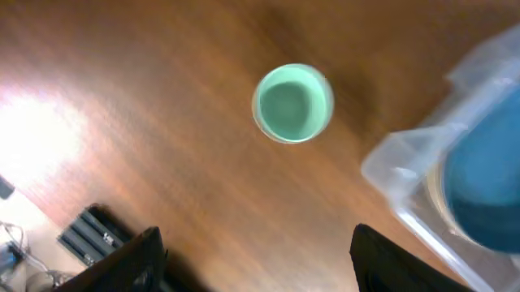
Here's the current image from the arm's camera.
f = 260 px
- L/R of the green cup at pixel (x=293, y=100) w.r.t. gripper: right
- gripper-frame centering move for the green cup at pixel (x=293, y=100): right: 1.6 inches; down: 0.9 inches
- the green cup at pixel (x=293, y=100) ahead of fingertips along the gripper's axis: 10.2 inches
